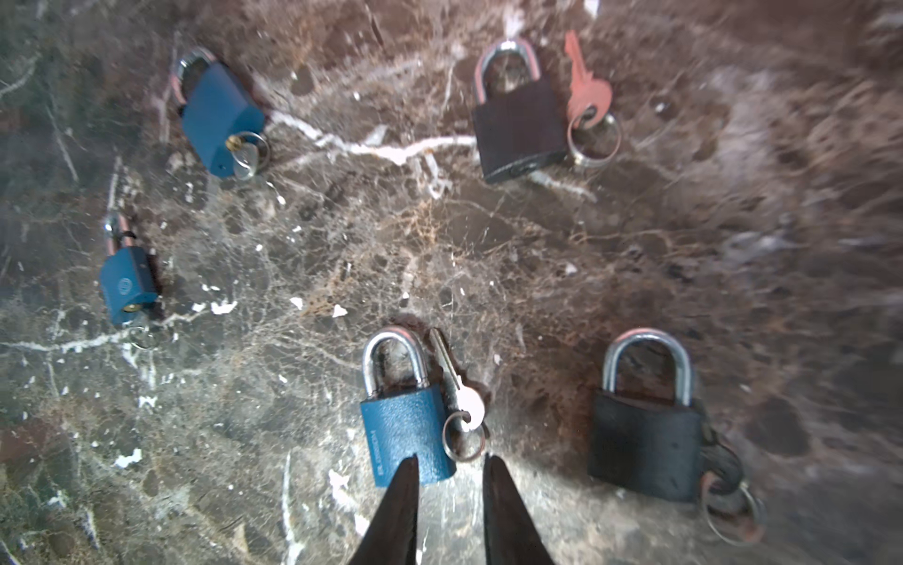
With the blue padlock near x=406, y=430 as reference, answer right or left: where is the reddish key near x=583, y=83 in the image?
Right
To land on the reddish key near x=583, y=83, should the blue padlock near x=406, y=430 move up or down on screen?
Up
